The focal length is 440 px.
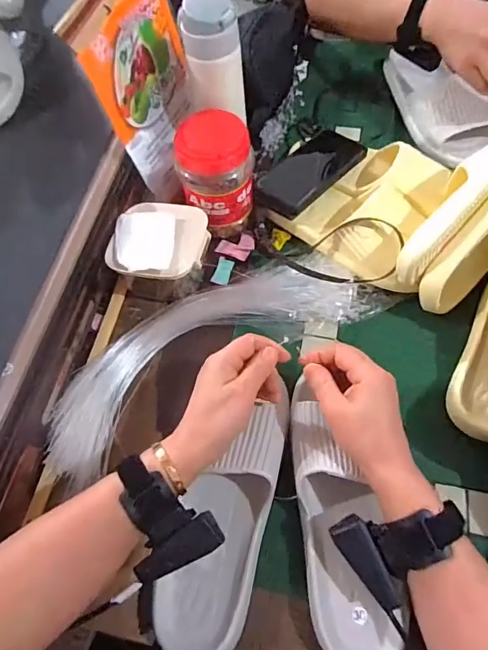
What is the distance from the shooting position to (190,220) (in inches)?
21.23

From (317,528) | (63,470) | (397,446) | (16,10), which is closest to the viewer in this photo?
(397,446)

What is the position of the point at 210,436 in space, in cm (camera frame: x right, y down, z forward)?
(-2.8, 9.2, 36.7)

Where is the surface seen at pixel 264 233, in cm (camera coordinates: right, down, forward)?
(2.7, -12.1, 57.9)

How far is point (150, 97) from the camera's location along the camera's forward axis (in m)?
0.543

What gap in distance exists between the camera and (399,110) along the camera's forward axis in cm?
69.2

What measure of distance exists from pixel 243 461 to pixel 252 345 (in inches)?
4.16

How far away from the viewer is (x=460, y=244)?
0.472 m

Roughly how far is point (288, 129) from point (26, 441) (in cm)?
54.9

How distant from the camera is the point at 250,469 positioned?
39.3 centimetres

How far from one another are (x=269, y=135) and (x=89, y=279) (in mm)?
359

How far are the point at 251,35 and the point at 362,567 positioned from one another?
2.243 ft

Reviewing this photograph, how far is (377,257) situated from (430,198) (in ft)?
0.337

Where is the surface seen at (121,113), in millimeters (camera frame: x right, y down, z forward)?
(-140, -241, 502)

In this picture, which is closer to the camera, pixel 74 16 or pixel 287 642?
pixel 287 642

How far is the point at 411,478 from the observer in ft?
1.169

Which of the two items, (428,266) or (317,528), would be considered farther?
(428,266)

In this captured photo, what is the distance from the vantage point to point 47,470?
462 mm

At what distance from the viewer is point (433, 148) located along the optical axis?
24.44 inches

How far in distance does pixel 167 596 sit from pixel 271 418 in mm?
179

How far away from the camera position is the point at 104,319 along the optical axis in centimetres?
55.0

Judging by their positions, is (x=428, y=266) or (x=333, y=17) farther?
(x=333, y=17)

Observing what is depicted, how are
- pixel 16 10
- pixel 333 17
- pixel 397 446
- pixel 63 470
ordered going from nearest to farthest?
pixel 397 446 < pixel 63 470 < pixel 16 10 < pixel 333 17
